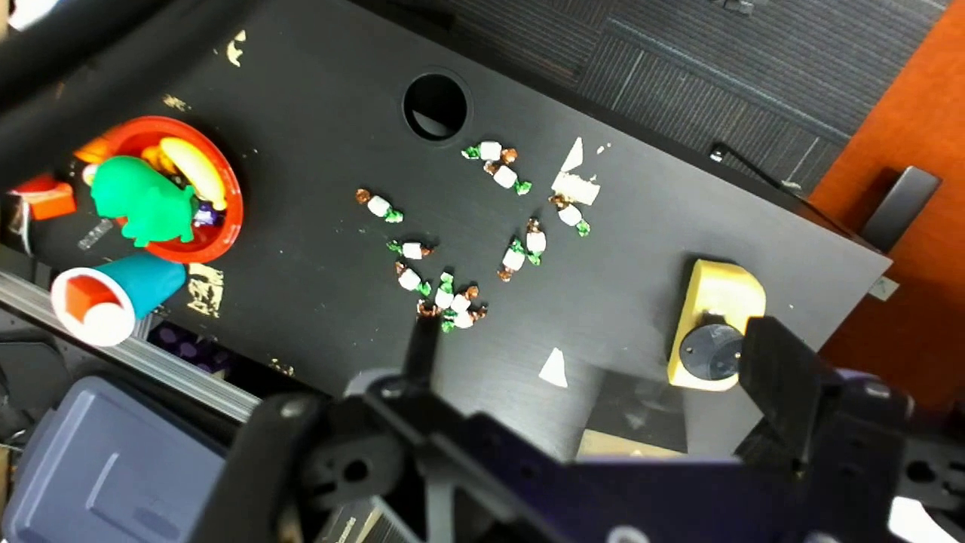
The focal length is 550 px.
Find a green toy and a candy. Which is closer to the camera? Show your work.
Green toy: pixel (136, 194), depth ≈ 59.0 cm
Candy: pixel (380, 208), depth ≈ 66.2 cm
Compare the depths: 59.0 < 66.2
Closer to the camera: green toy
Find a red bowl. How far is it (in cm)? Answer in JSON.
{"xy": [139, 134], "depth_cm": 62.9}
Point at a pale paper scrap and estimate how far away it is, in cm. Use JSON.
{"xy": [206, 281], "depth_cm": 74.4}
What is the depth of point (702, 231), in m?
0.629
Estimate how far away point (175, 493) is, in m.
0.670
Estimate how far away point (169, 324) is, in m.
0.781
